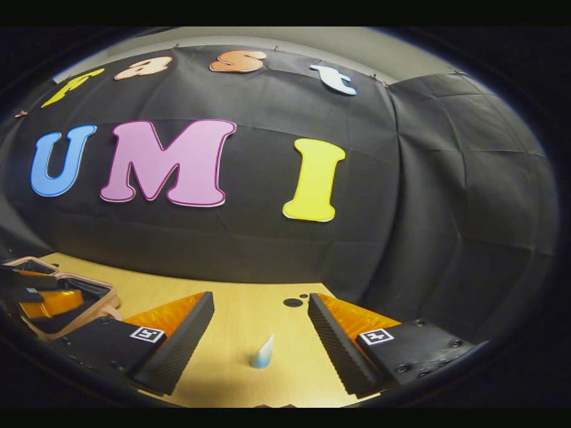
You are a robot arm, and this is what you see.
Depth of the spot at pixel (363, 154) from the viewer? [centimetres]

56.5 centimetres, roughly.

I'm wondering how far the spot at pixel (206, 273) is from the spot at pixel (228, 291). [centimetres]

They're about 9.8 centimetres apart.

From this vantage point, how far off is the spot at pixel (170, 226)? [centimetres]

The spot at pixel (170, 226) sits about 44.6 centimetres away.

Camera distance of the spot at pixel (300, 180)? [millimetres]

It's roughly 518 millimetres from the lens.

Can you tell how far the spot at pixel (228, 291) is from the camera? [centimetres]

Around 49.0 centimetres.

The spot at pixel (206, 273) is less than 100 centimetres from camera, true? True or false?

True

